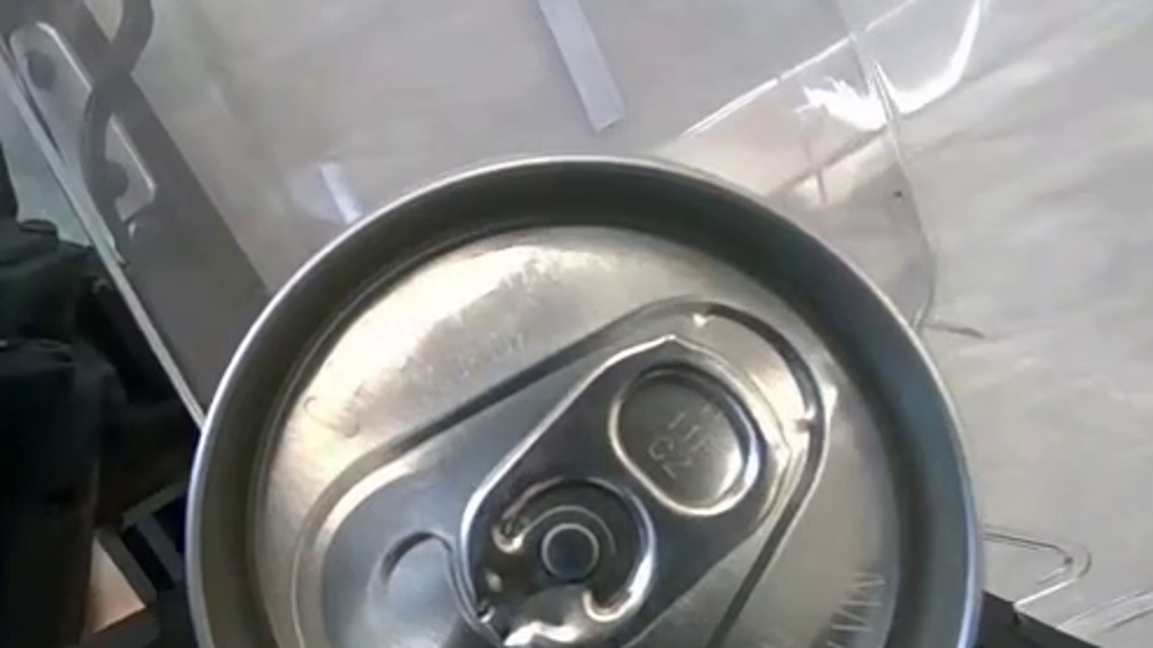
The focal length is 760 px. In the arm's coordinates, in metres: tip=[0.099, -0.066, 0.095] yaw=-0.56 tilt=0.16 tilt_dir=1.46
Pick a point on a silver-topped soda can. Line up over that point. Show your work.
Silver-topped soda can: at (578, 506)
Spot straight below the gripper: (568, 551)
Gap right in the image ≈ 0.000 m
Gap up in the image ≈ 0.019 m
Image right, in the arm's axes = (cos(yaw), sin(yaw)) = (cos(-0.56), sin(-0.56)) = (0.847, -0.531)
Image up, in the arm's axes = (-sin(yaw), cos(yaw)) = (0.531, 0.847)
Move = gap right · image right + gap up · image up = 0.000 · (0.847, -0.531) + 0.019 · (0.531, 0.847) = (0.010, 0.016) m
Goal = tip + move = (0.099, -0.066) + (0.010, 0.016) = (0.109, -0.050) m
Distance to move = √(0.010² + 0.016²) = 0.019 m
Already lined up (within 0.02 m)? 0.019 < 0.02, so yes
